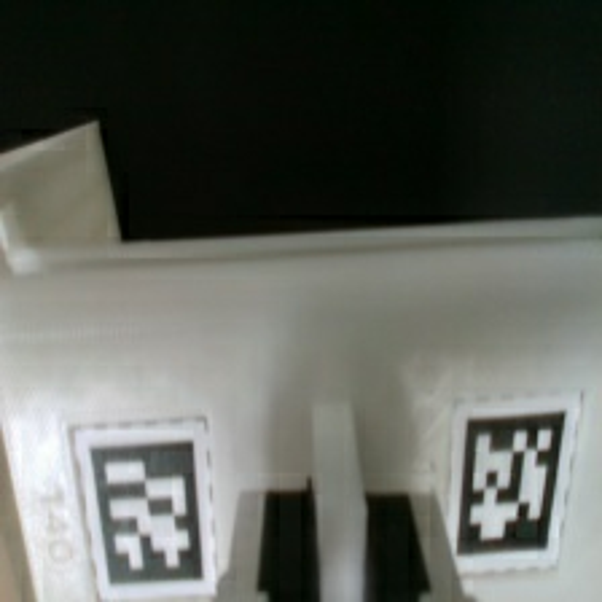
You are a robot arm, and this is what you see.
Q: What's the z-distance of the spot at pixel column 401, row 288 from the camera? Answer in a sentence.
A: The distance between the lens and the spot at pixel column 401, row 288 is 0.075 m.
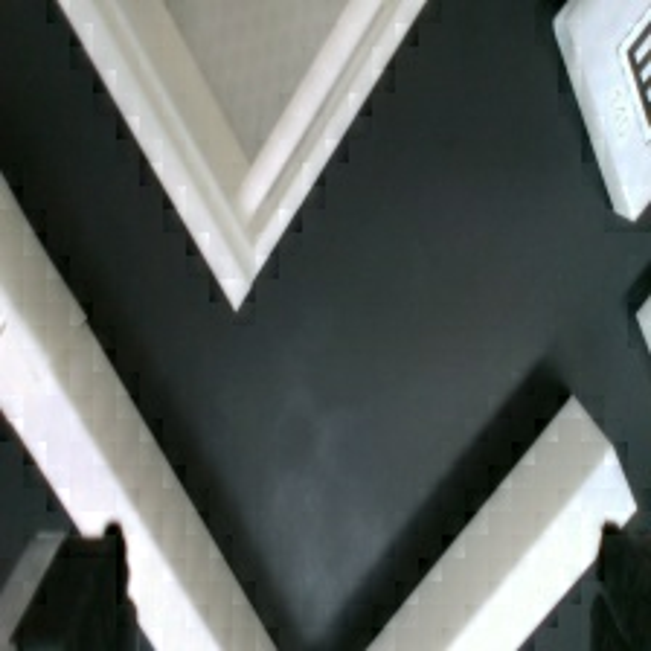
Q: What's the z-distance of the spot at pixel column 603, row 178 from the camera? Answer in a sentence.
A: The distance between the lens and the spot at pixel column 603, row 178 is 0.191 m.
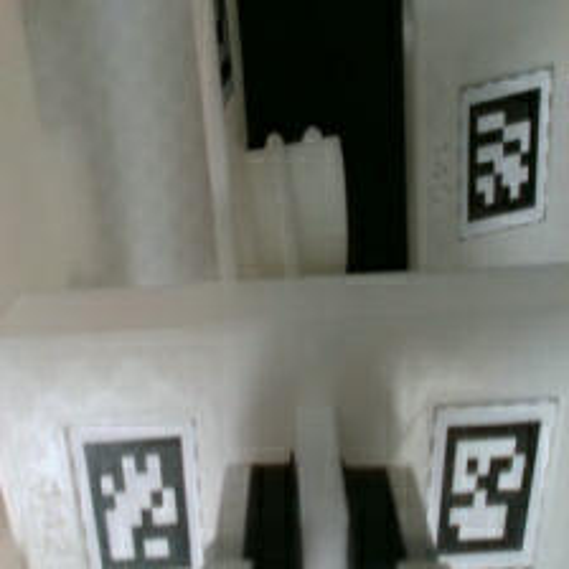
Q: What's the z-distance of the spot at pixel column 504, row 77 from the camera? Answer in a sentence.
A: The distance between the lens and the spot at pixel column 504, row 77 is 0.111 m.
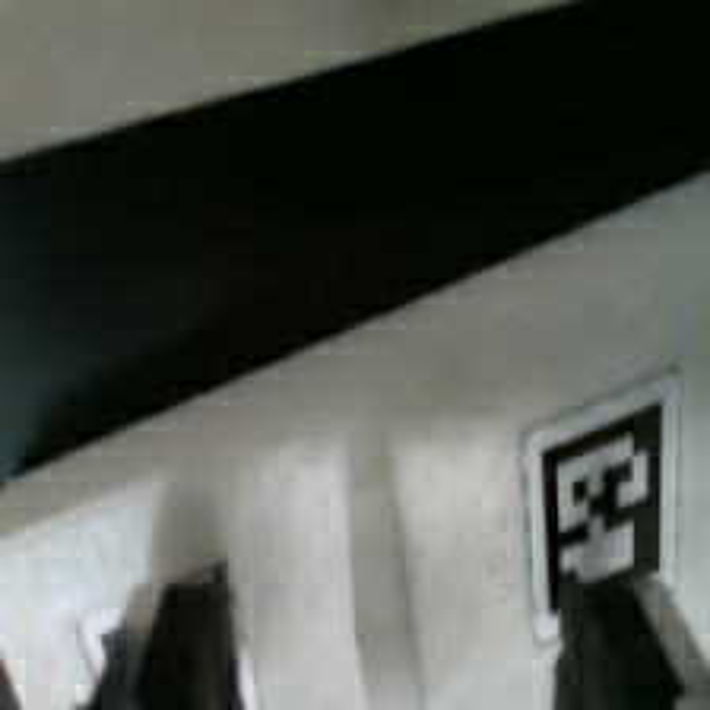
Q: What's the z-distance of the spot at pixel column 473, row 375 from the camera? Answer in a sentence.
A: The distance between the lens and the spot at pixel column 473, row 375 is 0.085 m.
